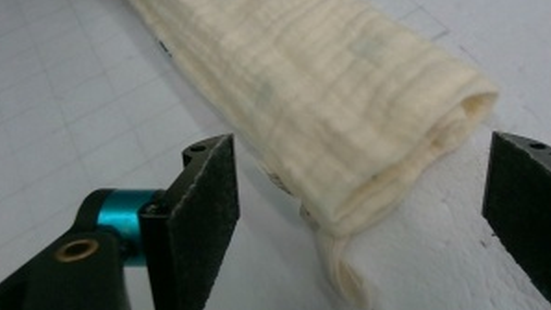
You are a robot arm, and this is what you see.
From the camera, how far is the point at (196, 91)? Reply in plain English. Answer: It's about 0.184 m away.
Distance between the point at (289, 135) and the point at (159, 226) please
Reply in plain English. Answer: My estimate is 0.077 m.
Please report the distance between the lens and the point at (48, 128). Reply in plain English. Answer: That's 0.187 m.
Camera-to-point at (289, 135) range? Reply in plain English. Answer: I'd estimate 0.140 m.
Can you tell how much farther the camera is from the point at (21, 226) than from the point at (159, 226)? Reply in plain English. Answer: That's about 0.095 m.
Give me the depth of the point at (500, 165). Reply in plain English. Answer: It's roughly 0.089 m from the lens.
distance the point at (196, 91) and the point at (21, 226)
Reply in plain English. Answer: I get 0.085 m.
